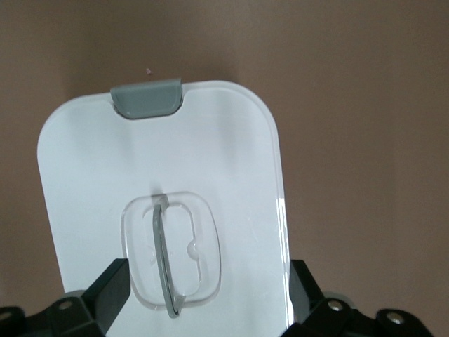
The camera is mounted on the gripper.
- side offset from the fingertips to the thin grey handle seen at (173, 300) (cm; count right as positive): -4
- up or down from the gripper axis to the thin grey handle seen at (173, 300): down
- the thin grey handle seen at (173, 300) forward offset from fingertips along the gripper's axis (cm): 11
